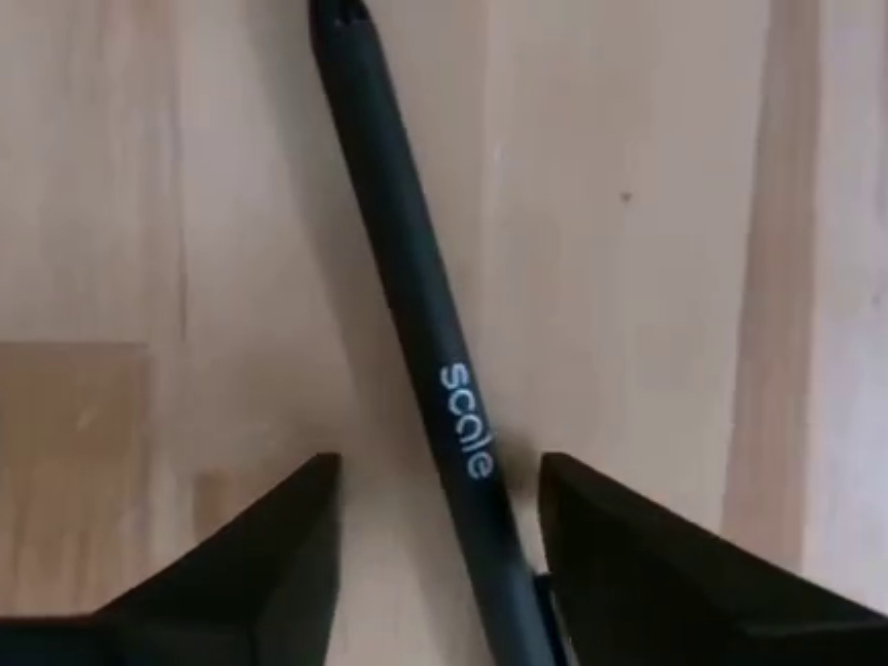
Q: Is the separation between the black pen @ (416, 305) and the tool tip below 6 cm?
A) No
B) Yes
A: B) Yes
